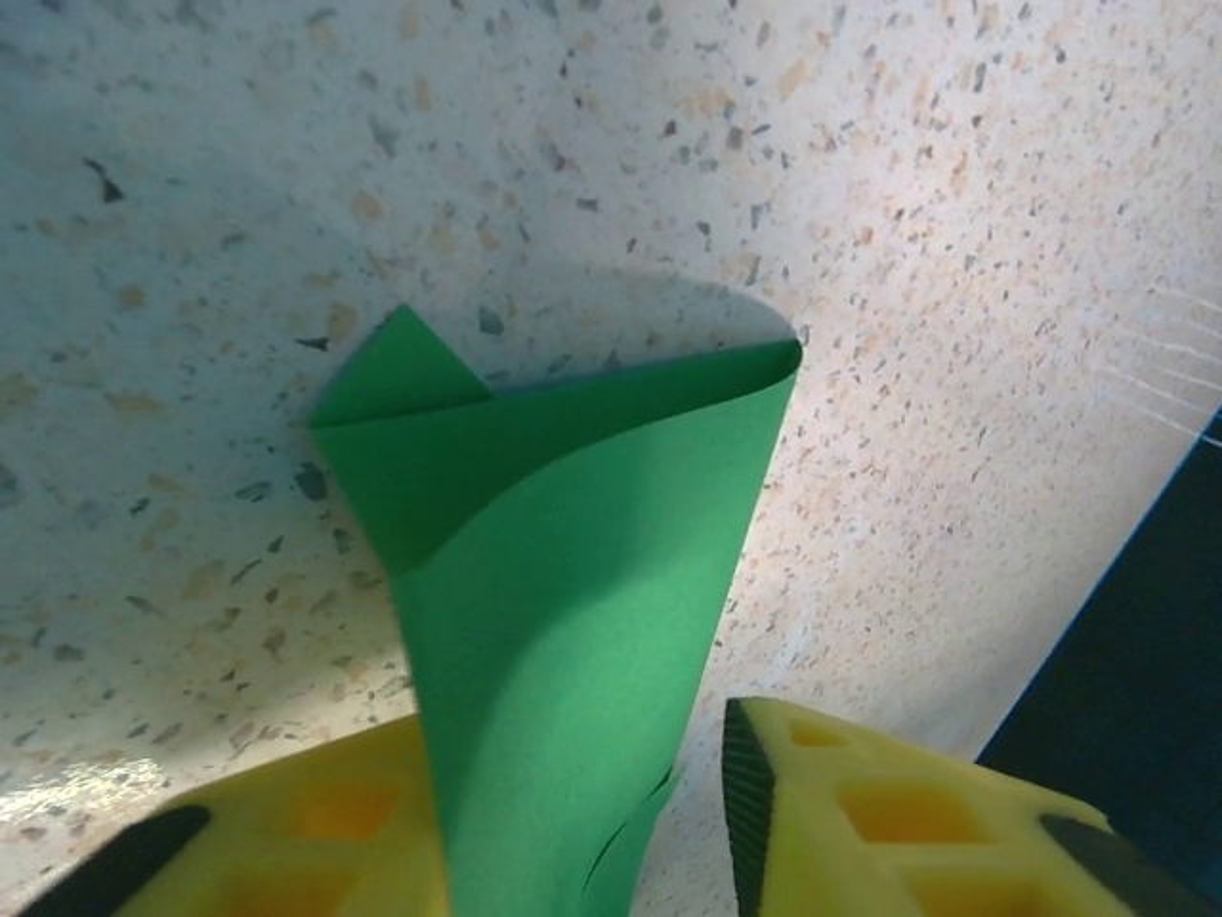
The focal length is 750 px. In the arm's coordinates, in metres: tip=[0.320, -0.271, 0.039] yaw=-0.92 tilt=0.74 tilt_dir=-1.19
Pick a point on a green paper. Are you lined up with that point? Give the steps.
Green paper: at (558, 530)
Spot straight below the gripper: (568, 676)
Gap right in the image ≈ 0.002 m
Gap up in the image ≈ 0.022 m
Image right, in the arm's axes = (cos(yaw), sin(yaw)) = (cos(-0.92), sin(-0.92)) = (0.606, -0.796)
Image up, in the arm's axes = (-sin(yaw), cos(yaw)) = (0.796, 0.606)
Move = gap right * image right + gap up * image up = 0.002 * (0.606, -0.796) + 0.022 * (0.796, 0.606) = (0.019, 0.012) m
Goal = tip + move = (0.320, -0.271) + (0.019, 0.012) = (0.339, -0.259) m
Distance to move = sqrt(0.019^2 + 0.012^2) = 0.022 m
Lined up (within 0.02 m)? 0.022 >= 0.02, so no
